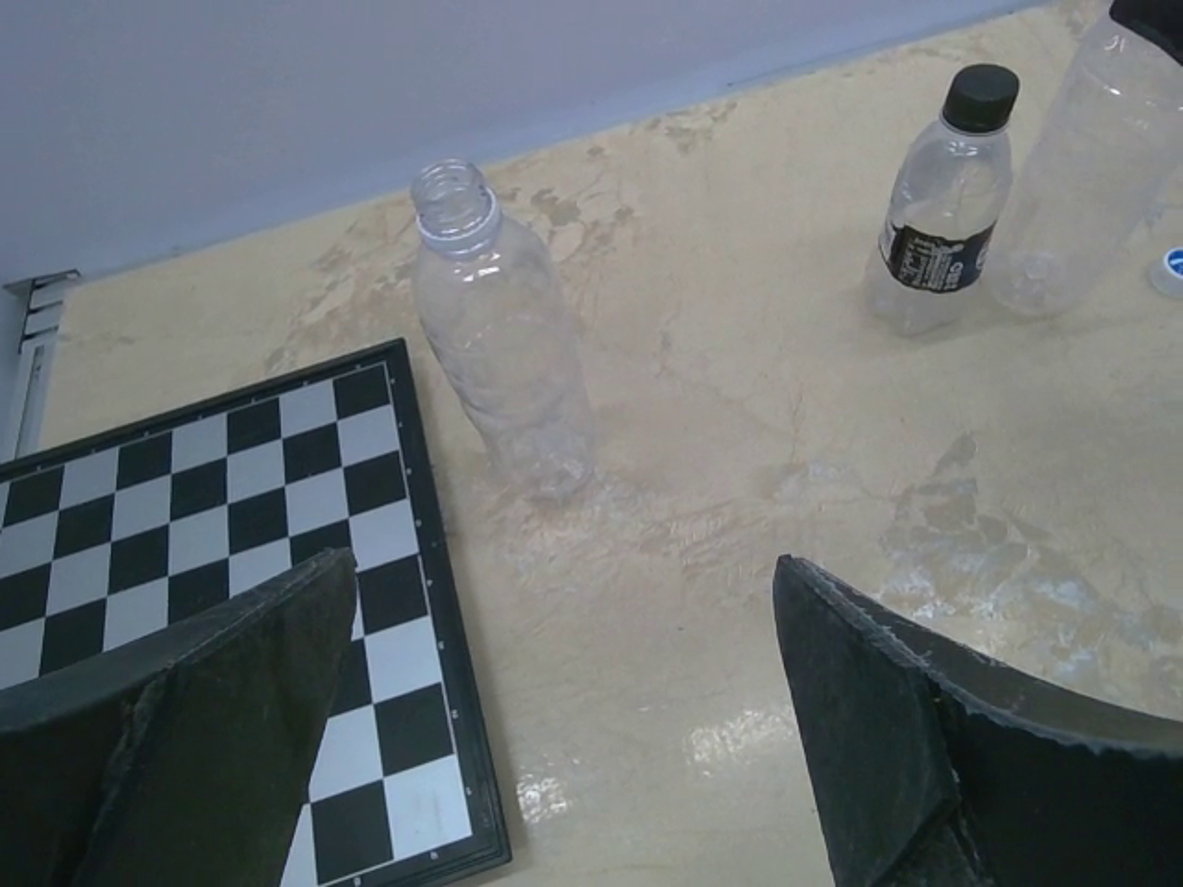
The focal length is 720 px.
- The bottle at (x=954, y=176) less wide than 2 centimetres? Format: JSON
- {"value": false}
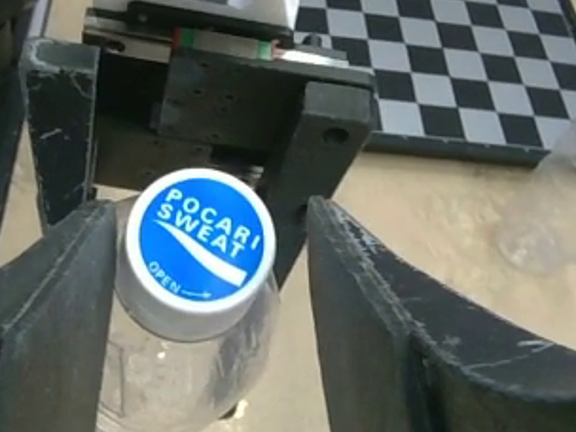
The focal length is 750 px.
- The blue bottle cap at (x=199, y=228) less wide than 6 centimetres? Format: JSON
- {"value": true}
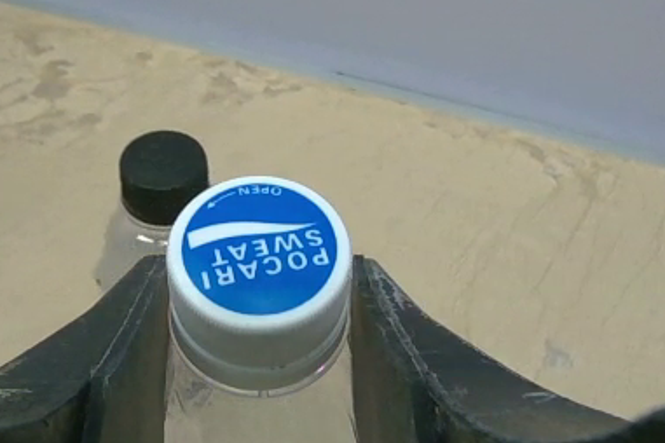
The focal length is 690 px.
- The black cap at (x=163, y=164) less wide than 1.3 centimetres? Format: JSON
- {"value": false}
